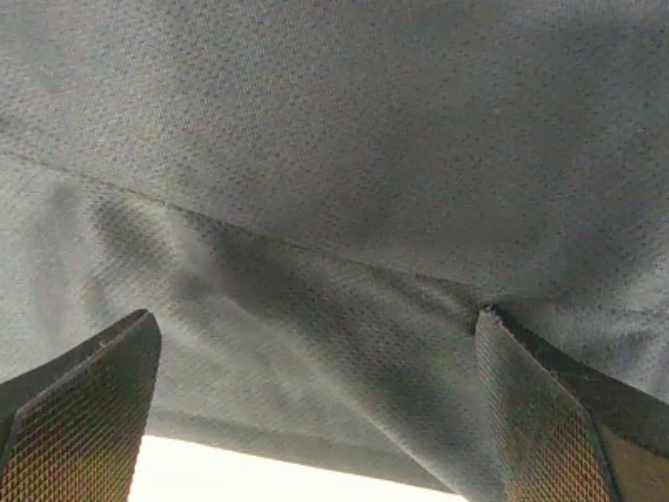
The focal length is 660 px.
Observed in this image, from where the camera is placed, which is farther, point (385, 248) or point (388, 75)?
point (385, 248)

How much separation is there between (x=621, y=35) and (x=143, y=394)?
0.377 feet

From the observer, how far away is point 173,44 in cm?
11.8

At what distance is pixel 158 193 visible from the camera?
0.141 metres

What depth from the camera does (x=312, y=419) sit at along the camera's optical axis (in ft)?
0.601

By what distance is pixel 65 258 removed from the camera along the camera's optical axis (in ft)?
0.521

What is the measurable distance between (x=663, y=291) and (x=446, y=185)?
50mm

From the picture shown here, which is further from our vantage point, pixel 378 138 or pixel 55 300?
pixel 55 300

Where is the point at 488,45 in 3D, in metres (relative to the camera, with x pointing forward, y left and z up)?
(0.108, -0.026, 0.034)

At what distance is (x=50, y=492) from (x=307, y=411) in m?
0.091

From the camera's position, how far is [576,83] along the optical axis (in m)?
0.110

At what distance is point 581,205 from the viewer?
0.405 ft

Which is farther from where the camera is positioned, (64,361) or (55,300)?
(55,300)

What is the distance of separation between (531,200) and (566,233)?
0.033 ft

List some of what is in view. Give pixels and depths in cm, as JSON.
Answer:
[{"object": "black cloth", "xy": [336, 54], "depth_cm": 11.4}]

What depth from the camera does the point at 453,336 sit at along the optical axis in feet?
0.502

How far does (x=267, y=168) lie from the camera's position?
0.132 meters

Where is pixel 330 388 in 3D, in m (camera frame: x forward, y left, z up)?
(0.169, 0.001, -0.035)
